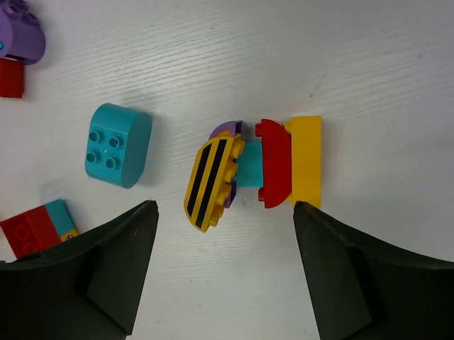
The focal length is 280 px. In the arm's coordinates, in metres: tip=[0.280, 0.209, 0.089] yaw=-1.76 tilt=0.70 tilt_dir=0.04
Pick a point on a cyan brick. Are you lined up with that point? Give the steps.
Cyan brick: pixel (117, 144)
Going straight down, the gripper lands at: (239, 185)
Offset right in the image ≈ -0.088 m
Offset up in the image ≈ 0.029 m
Image right, in the arm's axes = (cos(yaw), sin(yaw)) = (cos(-1.76), sin(-1.76)) = (-0.188, -0.982)
Image up, in the arm's axes = (-sin(yaw), cos(yaw)) = (0.982, -0.188)
Move = offset right × image right + offset up × image up = -0.088 × (-0.188, -0.982) + 0.029 × (0.982, -0.188) = (0.045, 0.081) m
Goal = tip + move = (0.280, 0.209) + (0.045, 0.081) = (0.325, 0.290) m
Distance to move = √(0.045² + 0.081²) = 0.093 m
Lined up (within 0.02 m)? 0.093 ≥ 0.02, so no
